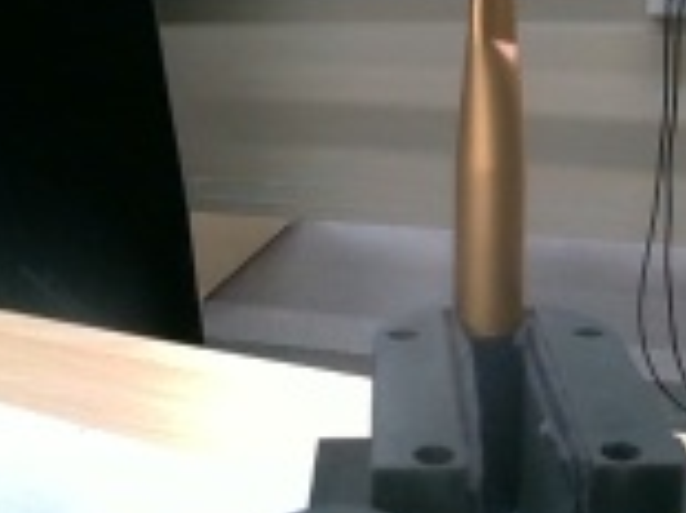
Input: How far does the camera sit from the spot at (143,68)?
Output: Roughly 1.24 meters.
Input: Could you check if the spot at (387,19) is closer to the camera than 3 meters?
Output: Yes.
Input: what is distance of the spot at (11,170) to the camera
Output: Roughly 1.42 meters.
Input: Is the camera closer to the spot at (170,59) than to the spot at (81,227)?
Output: No.
Input: How much distance separates the camera from the spot at (378,285)?
Output: Roughly 1.93 meters.
Input: Could you estimate how far the spot at (143,214) is from the camera?
Output: Roughly 1.34 meters.
Input: Based on this photo, what's the distance between the spot at (378,285) and the spot at (11,170)?
Output: Roughly 0.77 meters.
